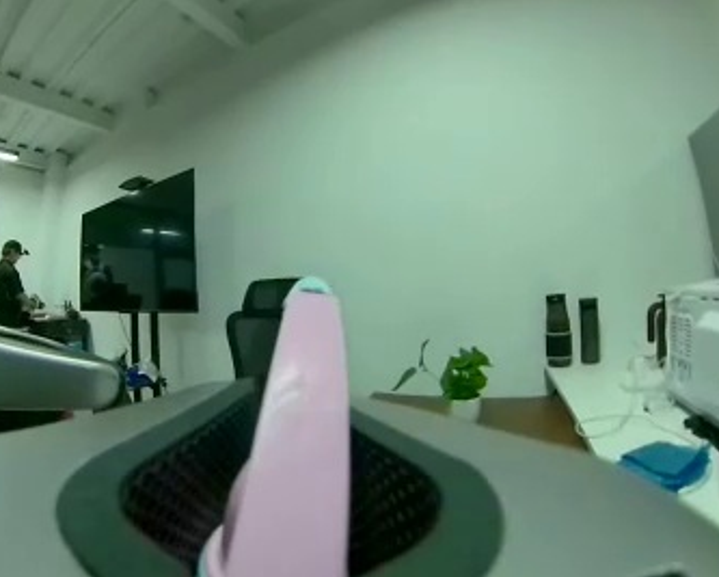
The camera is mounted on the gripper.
Who's farther from the camera here, the point at (355,264) or the point at (238,249)?
point at (238,249)

Who's farther from the camera here, the point at (260,122) or the point at (422,63)?
point at (260,122)

Find the depth of the point at (76,18). (Unit: metres) Just the number.
1.10

How far apart are the point at (238,249) and the point at (294,3) in real space, point to point, in metres? Just the number.
1.56

Find the depth of the point at (294,3). (Unit: metres) Just the number.
1.50

Find the depth of the point at (76,37). (Unit: metres) Just the number.
1.24

Checking: how far is the point at (422,63) from the point at (76,18), in metres? Just the number.
2.14

